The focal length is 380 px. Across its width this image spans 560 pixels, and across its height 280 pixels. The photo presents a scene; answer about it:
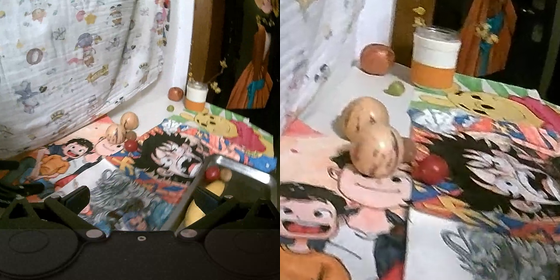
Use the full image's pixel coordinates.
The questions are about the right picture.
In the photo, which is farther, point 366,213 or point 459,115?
point 459,115

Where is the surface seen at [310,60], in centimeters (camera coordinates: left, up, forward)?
(11.7, 9.2, 40.1)

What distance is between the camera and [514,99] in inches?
28.79

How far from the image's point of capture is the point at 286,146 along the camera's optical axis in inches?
14.25

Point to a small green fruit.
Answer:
[394, 88]

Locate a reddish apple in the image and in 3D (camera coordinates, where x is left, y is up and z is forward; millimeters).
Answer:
(377, 58), at (74, 153, 690)

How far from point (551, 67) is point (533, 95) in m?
2.024

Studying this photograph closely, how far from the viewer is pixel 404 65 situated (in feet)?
2.561

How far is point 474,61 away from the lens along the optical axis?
4.122 feet

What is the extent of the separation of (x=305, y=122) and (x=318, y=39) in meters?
0.102

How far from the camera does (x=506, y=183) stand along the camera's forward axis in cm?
40.6

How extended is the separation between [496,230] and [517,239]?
0.020 meters

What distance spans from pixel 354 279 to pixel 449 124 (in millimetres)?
335

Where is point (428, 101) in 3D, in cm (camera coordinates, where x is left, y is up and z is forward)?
(-1.6, 6.4, 62.2)

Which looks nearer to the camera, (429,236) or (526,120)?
(429,236)

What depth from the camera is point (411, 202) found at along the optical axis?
1.059 feet

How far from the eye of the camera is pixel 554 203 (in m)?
0.393

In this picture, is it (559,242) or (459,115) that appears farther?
(459,115)

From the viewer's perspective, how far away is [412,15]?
73.5 centimetres
